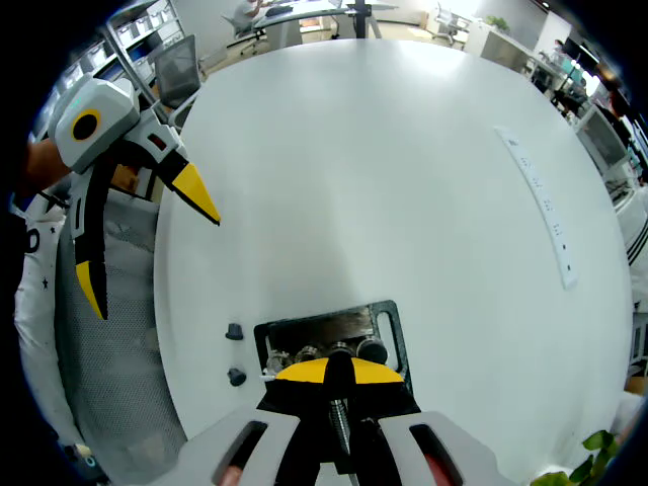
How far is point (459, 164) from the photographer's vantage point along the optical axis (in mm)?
234

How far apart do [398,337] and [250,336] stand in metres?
0.144

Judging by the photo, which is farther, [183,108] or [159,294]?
[183,108]

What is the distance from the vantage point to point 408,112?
0.860ft

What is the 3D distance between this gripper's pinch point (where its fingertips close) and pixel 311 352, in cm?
2.7

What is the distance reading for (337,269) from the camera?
0.208m

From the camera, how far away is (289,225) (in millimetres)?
223

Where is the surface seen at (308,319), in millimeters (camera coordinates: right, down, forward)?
(-20, 47, 157)

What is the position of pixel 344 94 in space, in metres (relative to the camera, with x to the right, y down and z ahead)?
(0.017, -0.268, 0.279)

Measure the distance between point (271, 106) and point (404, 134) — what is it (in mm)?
217

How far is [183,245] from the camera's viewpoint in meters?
0.226

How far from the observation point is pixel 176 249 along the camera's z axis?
0.738 feet

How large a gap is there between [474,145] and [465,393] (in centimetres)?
33.4

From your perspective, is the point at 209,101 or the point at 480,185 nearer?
the point at 480,185

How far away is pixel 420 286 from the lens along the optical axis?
19.9 cm

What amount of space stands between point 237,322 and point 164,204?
8.83 inches

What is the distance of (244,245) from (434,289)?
0.204m

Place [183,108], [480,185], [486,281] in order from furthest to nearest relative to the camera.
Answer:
[183,108] > [480,185] > [486,281]

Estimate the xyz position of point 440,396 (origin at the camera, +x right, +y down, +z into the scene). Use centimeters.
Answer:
(11.0, 14.3, 16.8)

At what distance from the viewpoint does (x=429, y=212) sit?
218mm

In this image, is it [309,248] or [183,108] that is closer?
[309,248]

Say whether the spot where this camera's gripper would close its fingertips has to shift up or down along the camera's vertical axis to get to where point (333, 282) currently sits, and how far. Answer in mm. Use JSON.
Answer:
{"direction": "up", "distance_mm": 37}

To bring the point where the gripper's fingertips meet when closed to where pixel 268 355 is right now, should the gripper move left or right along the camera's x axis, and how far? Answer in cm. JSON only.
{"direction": "left", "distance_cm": 6.7}

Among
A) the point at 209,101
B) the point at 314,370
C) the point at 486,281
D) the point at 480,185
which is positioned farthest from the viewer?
the point at 209,101

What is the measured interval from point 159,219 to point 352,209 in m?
0.283

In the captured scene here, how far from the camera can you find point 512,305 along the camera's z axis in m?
0.185

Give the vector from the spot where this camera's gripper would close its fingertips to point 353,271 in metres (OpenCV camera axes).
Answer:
(0.015, -0.048, 0.081)
